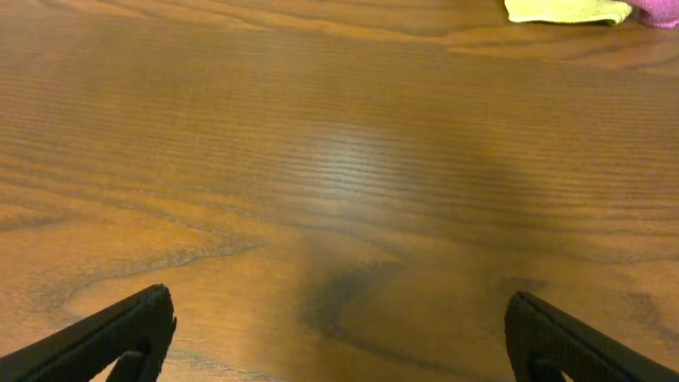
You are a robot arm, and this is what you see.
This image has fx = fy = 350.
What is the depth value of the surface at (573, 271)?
19.0 cm
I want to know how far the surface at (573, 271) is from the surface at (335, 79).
19.5 cm
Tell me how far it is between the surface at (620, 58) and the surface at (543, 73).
7.1 cm
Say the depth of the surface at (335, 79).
25.5 cm
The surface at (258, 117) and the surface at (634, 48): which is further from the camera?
the surface at (634, 48)
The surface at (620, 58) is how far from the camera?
27.6 cm
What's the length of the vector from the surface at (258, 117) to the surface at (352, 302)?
13.7 cm
